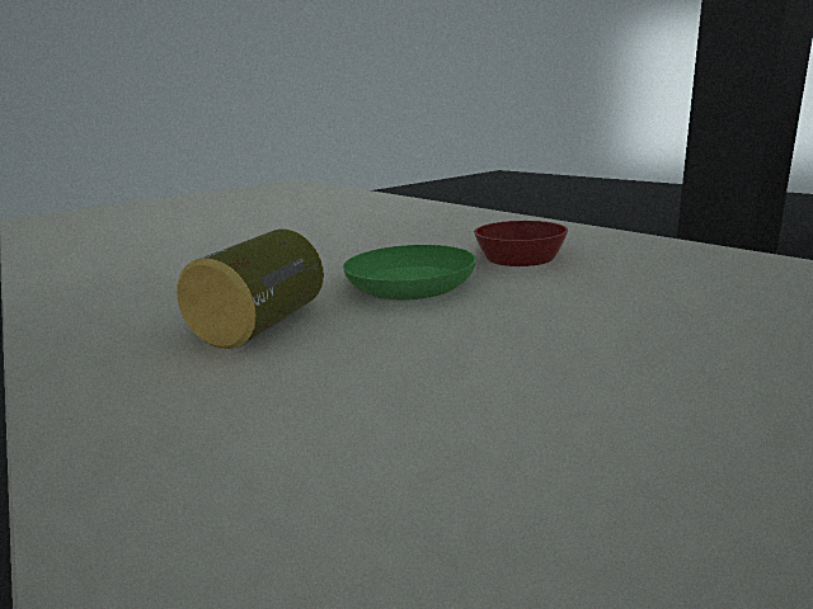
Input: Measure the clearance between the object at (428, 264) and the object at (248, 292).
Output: 3.0 cm
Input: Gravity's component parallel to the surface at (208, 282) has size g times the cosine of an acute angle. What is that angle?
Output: 0 degrees
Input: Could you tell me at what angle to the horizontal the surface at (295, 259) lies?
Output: 59 degrees
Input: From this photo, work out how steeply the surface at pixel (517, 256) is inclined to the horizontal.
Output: 63 degrees
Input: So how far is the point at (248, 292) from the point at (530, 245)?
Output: 30.5 cm
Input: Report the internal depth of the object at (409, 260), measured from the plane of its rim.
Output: 2.1 cm
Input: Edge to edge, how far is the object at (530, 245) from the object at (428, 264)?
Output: 3.1 cm
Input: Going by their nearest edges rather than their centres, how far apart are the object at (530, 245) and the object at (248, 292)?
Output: 19.2 cm
